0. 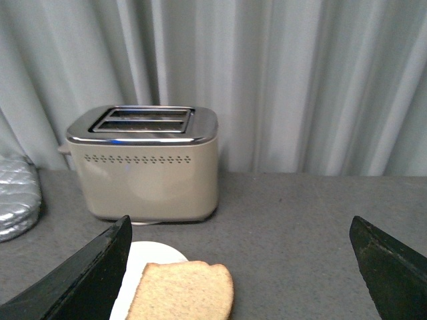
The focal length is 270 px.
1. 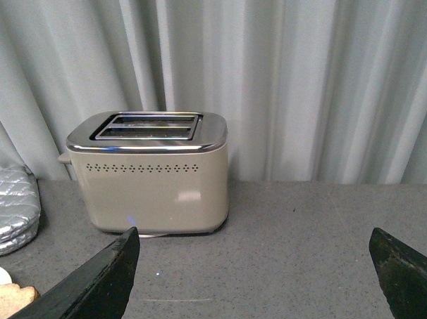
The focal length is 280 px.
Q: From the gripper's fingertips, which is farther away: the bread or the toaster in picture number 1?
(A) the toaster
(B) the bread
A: (B) the bread
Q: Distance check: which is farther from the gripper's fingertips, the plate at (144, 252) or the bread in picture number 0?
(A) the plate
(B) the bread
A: (A) the plate
